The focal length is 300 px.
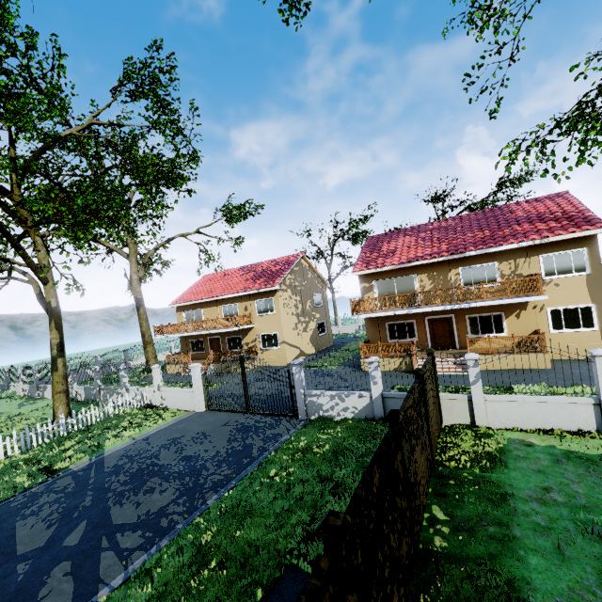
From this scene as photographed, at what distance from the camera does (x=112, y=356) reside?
173ft

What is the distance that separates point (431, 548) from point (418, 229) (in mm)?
22195

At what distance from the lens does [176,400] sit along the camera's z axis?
17.0m

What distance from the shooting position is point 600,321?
15812 mm

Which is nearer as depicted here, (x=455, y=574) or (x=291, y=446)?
(x=455, y=574)

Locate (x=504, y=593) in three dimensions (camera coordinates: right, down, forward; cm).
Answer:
(305, 437, 451)

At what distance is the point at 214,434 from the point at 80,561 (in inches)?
243

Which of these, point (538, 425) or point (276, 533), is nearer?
point (276, 533)

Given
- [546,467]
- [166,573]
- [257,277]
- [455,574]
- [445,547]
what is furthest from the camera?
[257,277]

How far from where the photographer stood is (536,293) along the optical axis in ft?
48.2

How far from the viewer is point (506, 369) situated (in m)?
16.2

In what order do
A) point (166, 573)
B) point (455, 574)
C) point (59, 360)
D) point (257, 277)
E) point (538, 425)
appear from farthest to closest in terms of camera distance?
point (257, 277), point (59, 360), point (538, 425), point (166, 573), point (455, 574)

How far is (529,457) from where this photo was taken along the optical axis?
25.3 feet

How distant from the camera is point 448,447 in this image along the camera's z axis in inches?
339

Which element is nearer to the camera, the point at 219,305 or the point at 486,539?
the point at 486,539

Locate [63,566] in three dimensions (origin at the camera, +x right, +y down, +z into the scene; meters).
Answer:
(-5.10, 5.71, 6.47)

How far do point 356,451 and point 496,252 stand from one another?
1504 centimetres

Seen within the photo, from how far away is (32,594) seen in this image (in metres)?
5.88

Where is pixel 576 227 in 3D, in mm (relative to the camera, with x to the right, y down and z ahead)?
(14596, -3917, 15969)

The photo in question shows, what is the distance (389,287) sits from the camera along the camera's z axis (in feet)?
89.1

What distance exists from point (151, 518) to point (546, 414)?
1146 centimetres

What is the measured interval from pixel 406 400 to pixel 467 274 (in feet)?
50.1

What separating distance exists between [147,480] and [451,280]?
18.7 meters
